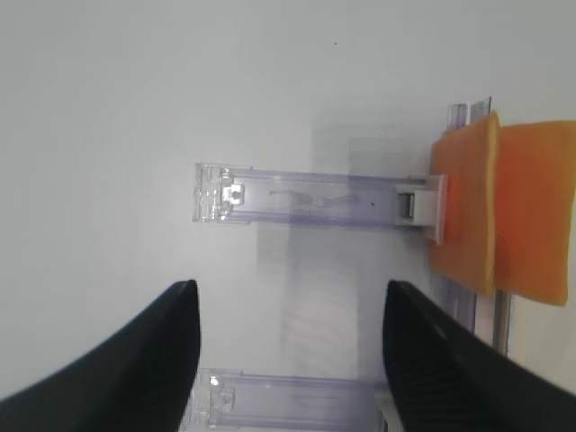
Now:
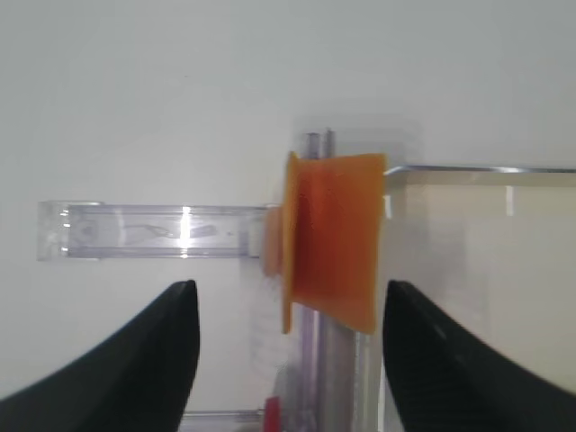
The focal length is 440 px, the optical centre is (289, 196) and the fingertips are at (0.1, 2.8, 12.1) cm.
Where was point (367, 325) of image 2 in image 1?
[559, 292]
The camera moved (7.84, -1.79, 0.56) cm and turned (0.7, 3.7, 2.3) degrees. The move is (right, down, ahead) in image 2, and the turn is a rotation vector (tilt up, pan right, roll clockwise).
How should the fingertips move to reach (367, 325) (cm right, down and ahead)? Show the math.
In image 1: (559, 292)
Lens distortion: small
Corrected for the turn = (559, 292) rotated by (-0.7, -3.7, -2.3) degrees = (526, 284)
Shift in x = 526 - 367 = 159 px
Pixels from centre = 526 - 289 = 237 px
Depth = (focal length × move right - pixels from centre × move ahead) / shift = (440 × 7.84 - 237 × 0.56) / 159 = (3449.6 - 132.72) / 159 = 3316.88 / 159 = 20.9 cm
Right of the camera = (x - centre x) × depth / focal length = (367 - 289) × 20.9 / 440 = 3.7 cm
Down from the camera = (y - centre y) × depth / focal length = (325 - 196) × 20.9 / 440 = 6.1 cm
From the fingertips = (right, down, depth) - fingertips = (3.7, 6.1, 20.9) - (0.1, 2.8, 12.1) = (3.6, 3.3, 8.8) cm
Between the fingers? no
